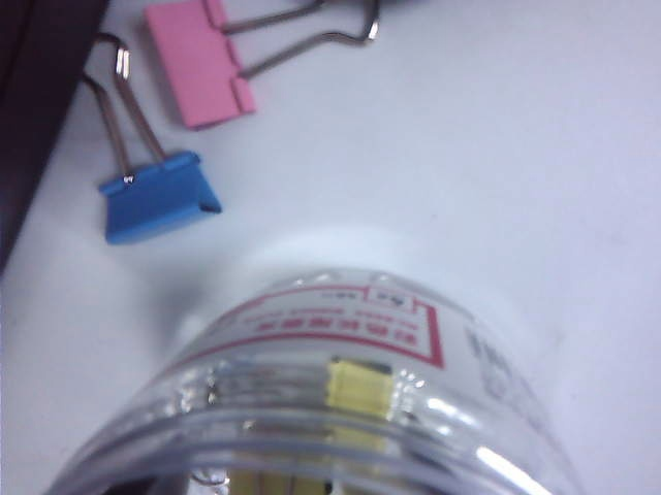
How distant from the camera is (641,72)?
0.091m

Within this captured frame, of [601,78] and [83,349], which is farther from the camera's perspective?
[83,349]

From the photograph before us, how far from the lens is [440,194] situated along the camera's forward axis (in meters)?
0.102

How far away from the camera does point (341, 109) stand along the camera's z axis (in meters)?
0.100

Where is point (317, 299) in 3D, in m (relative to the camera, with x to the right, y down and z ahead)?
(-0.005, 0.012, 0.108)

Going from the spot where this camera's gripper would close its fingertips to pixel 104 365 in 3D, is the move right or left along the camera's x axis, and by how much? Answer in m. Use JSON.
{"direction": "left", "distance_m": 0.053}

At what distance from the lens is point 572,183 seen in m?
0.098

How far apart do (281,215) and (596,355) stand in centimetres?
7.9

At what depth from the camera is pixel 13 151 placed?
3.98 inches

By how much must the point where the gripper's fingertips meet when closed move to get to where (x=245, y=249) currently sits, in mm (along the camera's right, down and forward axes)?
(-13, -38, 17)

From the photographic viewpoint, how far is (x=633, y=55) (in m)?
0.090

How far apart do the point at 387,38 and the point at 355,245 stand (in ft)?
0.145

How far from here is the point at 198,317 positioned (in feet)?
0.388

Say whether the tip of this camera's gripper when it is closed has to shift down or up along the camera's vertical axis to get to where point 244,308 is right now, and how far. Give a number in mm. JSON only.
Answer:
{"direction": "up", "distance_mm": 24}

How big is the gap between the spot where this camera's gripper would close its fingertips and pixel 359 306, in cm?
3.0

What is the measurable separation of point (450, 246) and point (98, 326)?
0.092m

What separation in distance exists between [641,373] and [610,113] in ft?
0.192

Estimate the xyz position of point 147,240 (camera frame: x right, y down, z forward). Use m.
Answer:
(-0.047, -0.002, 0.116)

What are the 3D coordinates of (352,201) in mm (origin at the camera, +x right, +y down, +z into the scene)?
(3, -11, 105)

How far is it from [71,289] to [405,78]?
0.097m

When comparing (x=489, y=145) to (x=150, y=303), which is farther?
(x=150, y=303)

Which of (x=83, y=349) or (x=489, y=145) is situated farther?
(x=83, y=349)

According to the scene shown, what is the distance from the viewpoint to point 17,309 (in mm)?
125

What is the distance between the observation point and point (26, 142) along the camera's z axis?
102 millimetres

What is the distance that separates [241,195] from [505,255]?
61mm
